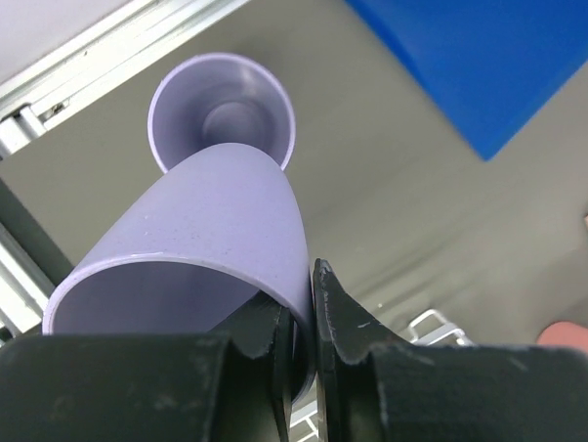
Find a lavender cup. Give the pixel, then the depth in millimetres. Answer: (210, 239), 100 millimeters
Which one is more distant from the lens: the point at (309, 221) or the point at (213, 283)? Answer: The point at (309, 221)
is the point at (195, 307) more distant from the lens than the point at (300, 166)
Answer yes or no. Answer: No
